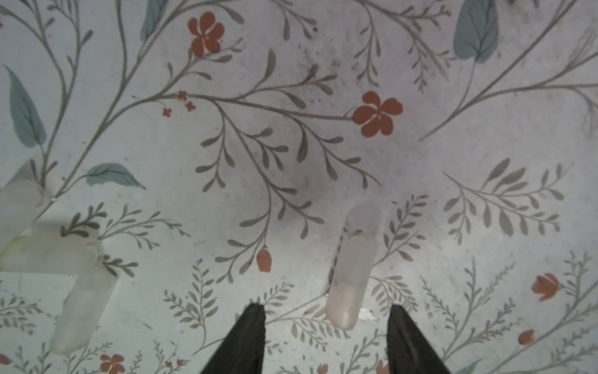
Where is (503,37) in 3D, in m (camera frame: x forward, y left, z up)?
(0.092, -0.078, 0.053)

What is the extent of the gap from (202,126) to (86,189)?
0.208 ft

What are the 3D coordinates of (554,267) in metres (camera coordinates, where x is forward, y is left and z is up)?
(0.110, -0.112, -0.033)

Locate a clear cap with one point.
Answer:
(352, 265)

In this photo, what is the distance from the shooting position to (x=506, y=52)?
0.093 metres

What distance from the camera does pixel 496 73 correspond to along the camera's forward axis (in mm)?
95

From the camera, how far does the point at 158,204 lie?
0.133 metres

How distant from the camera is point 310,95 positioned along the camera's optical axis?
10.9 cm

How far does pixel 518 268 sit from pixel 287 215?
0.104 metres

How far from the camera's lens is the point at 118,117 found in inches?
4.92

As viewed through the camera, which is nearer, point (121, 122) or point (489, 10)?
point (489, 10)

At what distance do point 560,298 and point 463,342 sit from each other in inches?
1.83

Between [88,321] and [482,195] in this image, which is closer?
[482,195]

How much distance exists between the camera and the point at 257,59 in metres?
0.109

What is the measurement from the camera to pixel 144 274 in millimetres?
143

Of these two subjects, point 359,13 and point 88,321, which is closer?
point 359,13

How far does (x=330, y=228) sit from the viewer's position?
122 mm

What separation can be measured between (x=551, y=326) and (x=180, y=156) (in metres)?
0.183
